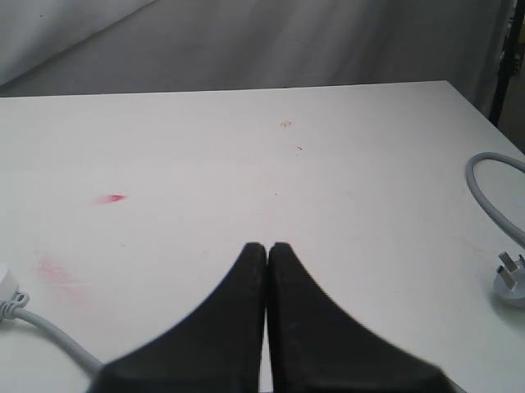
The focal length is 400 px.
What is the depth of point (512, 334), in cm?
29.1
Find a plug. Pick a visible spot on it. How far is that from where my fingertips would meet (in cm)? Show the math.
Where the fingertips would meet: pixel (267, 291), depth: about 12.0 cm
Plug: pixel (509, 282), depth: about 29.1 cm
Forward = object depth - fingertip depth = 29.1 - 12.0 = 17.1 cm
Right of the fingertips: about 17.5 cm
Down from the fingertips: about 4.0 cm
Total distance = sqrt(forward^2 + right^2 + down^2) = sqrt(17.1^2 + 17.5^2 + 4.0^2) = 24.8 cm
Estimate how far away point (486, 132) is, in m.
0.53
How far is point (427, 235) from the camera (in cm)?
37.6
